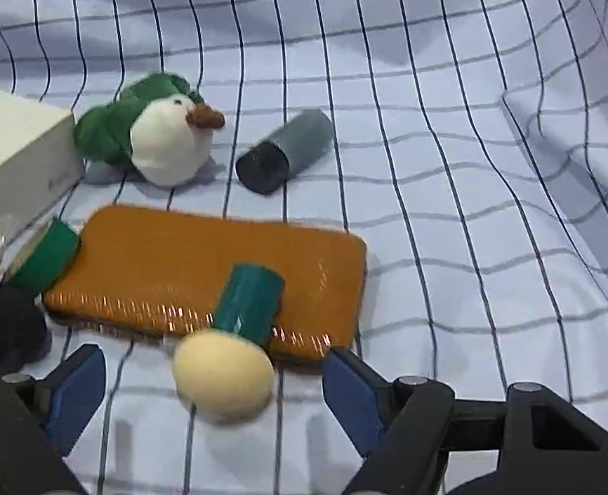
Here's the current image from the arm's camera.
how about the spot at pixel (x=483, y=123), is it farther than 11 inches from the camera
yes
Give me the range from the camera to the spot at pixel (x=364, y=181). Measure in inches. Number only.
13
Is the spot at pixel (x=328, y=243) more in the foreground than the spot at pixel (x=199, y=168)?
yes
